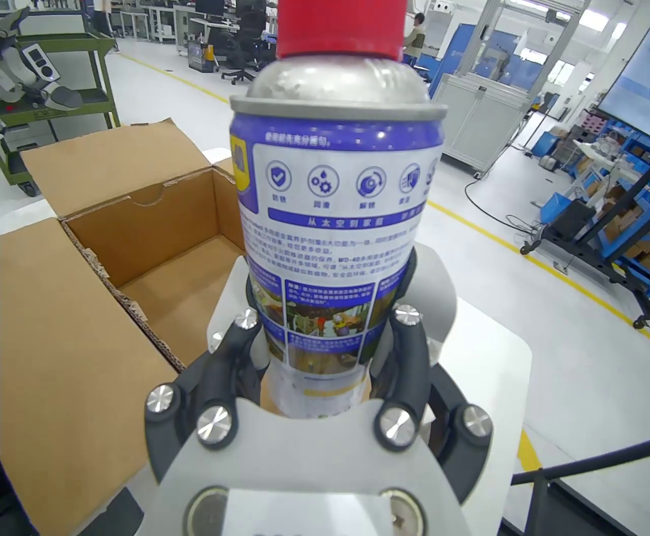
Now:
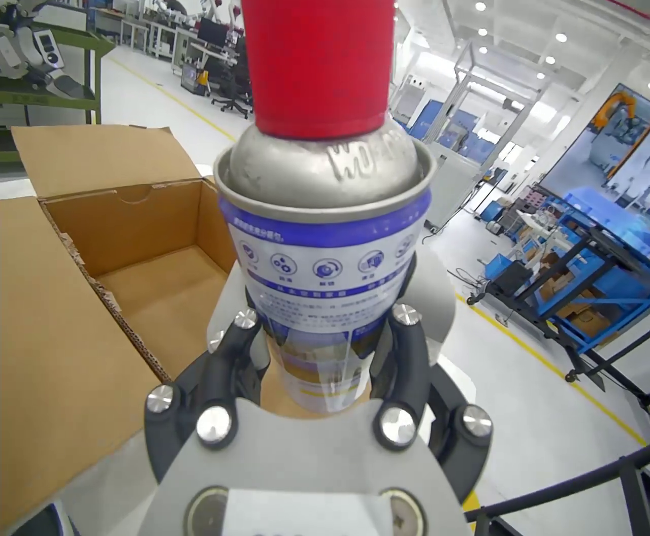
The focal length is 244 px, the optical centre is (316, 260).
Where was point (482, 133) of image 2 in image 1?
[525, 54]
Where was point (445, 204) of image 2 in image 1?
[490, 143]
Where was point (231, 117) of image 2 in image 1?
[244, 89]
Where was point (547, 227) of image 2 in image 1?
[610, 156]
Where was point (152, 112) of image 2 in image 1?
[167, 101]
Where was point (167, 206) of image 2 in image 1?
[184, 201]
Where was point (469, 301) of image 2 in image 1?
[523, 251]
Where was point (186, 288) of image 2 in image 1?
[217, 278]
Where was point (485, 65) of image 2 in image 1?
out of view
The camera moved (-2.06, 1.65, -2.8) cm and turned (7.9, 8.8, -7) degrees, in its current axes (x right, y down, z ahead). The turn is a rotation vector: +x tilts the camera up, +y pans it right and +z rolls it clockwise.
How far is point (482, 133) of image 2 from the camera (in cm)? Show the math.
Match in image 1: (525, 54)
Lens distortion: too large to triangulate
Depth by eye ≈ 355.5 cm
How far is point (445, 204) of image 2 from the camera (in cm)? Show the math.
Match in image 1: (490, 143)
Lens distortion: too large to triangulate
Depth by eye ≈ 316.2 cm
